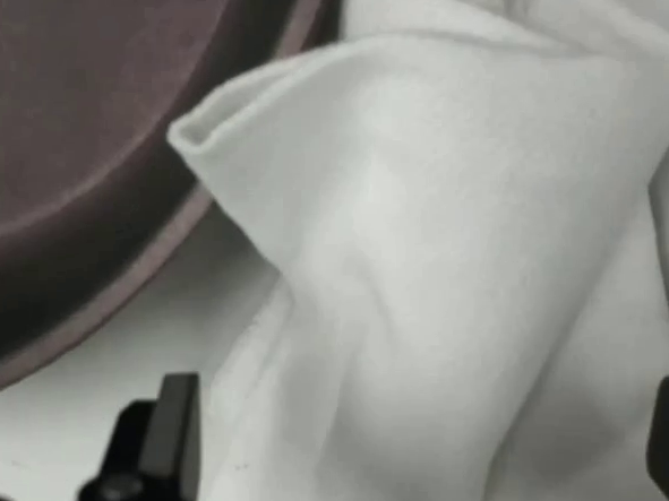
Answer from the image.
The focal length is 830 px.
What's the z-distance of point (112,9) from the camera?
22.9 centimetres.

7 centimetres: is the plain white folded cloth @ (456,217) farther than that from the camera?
Yep.

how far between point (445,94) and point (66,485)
18.5 centimetres.

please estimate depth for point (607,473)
17.6 centimetres.

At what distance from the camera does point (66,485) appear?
25.4 centimetres.

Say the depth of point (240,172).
15.0 centimetres.

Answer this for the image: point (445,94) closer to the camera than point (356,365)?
Yep.

